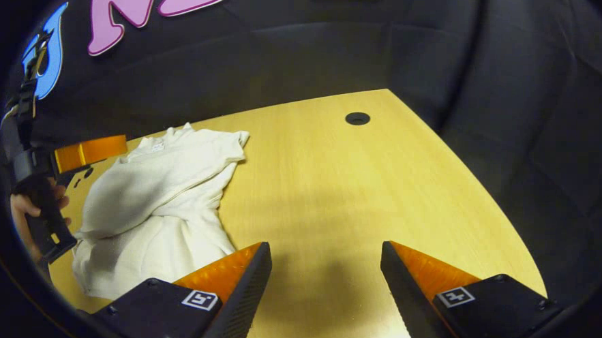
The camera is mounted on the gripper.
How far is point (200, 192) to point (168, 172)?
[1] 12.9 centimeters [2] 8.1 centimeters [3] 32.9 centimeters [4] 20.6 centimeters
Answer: 1
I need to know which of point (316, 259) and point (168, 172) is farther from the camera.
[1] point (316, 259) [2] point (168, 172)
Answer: 2
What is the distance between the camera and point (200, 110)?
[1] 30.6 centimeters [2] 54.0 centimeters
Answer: 2
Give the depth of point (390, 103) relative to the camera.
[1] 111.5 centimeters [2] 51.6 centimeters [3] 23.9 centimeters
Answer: 2
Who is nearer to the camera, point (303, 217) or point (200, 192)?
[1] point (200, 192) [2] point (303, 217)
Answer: 2
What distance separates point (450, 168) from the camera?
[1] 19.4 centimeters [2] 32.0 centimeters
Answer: 2
